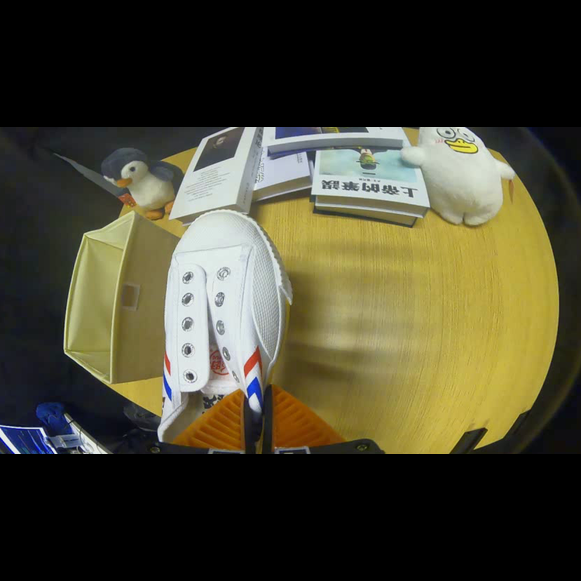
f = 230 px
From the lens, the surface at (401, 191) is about 270 mm away.
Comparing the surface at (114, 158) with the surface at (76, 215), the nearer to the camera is the surface at (114, 158).
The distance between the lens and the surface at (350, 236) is 354 mm.
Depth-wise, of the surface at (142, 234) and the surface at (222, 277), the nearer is the surface at (222, 277).
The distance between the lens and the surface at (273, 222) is 394 mm.
